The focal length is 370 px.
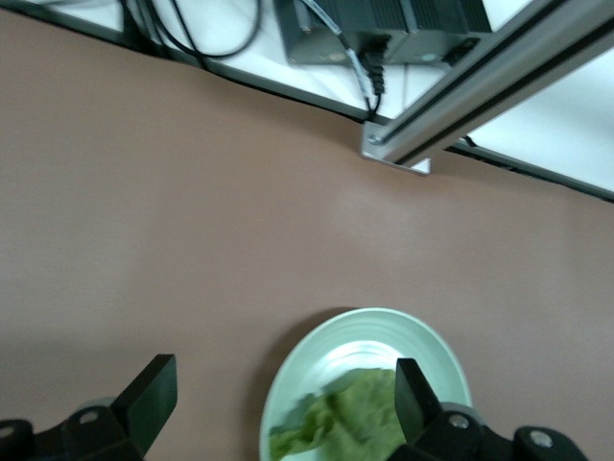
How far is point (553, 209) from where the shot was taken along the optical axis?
18.14 inches

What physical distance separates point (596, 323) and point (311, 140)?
41.0 cm

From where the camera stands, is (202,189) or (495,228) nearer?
(202,189)

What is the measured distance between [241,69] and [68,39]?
0.142 m

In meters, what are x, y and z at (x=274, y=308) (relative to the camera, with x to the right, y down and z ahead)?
(-0.030, 0.064, 0.322)

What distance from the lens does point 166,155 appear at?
31.5 centimetres

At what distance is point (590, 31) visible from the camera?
0.189 m

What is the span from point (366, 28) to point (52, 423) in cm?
39.2

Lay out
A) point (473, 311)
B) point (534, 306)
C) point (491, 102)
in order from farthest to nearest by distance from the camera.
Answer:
point (534, 306), point (473, 311), point (491, 102)

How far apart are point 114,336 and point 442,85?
0.312 metres

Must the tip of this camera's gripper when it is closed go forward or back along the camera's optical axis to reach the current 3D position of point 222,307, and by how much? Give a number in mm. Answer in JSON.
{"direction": "forward", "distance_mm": 143}

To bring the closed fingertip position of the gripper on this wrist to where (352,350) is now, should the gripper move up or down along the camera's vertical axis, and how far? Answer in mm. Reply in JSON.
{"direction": "down", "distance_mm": 39}

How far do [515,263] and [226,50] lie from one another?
384mm

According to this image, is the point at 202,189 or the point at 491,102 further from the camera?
the point at 202,189

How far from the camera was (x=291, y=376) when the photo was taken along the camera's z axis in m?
0.300

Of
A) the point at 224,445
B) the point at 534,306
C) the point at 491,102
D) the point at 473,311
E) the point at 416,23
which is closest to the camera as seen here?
the point at 491,102

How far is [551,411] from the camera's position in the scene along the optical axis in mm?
402

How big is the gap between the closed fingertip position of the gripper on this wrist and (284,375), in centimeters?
14.0

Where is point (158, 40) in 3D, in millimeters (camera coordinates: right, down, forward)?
(-134, -172, 327)

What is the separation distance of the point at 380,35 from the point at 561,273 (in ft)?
1.144

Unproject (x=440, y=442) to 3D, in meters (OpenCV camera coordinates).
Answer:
(0.034, 0.054, 0.095)

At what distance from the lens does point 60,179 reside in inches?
11.19

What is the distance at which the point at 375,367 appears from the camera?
0.333 metres

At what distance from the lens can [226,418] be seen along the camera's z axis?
293mm

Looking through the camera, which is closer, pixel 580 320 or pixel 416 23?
pixel 416 23

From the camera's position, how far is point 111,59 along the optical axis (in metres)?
0.314

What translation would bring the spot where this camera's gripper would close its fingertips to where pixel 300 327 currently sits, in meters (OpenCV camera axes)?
(0.002, 0.020, 0.162)
